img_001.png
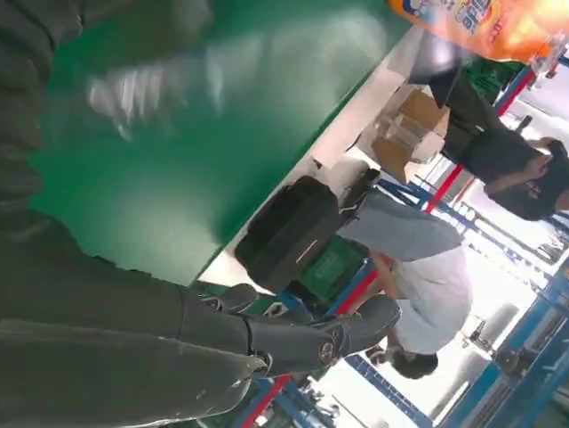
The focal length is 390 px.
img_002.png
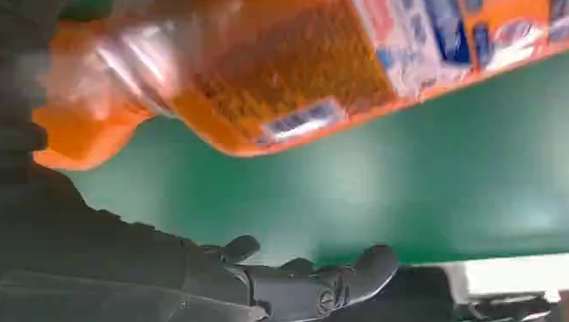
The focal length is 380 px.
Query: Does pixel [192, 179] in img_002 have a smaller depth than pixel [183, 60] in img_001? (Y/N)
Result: Y
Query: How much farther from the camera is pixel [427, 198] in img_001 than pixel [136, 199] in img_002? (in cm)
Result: 229.2 centimetres
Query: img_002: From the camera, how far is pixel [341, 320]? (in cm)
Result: 69.7 centimetres
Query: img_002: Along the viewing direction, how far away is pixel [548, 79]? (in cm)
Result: 20.7 centimetres
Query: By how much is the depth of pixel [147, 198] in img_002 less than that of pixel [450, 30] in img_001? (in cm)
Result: 23.8 centimetres
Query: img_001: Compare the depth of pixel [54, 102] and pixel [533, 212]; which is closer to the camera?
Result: Pixel [54, 102]
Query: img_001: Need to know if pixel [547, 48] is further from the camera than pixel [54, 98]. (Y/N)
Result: Y
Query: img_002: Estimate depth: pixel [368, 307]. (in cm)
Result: 67.7 centimetres
